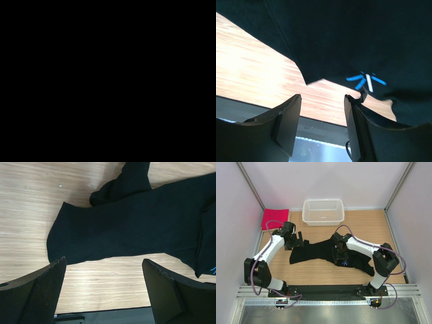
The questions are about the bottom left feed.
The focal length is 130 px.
The gripper's remaining advance to be level with the cloth at (135, 222) is 3.7 in.
The lateral offset of the cloth at (135, 222) from the gripper fingertips is 2.0 in to the right.
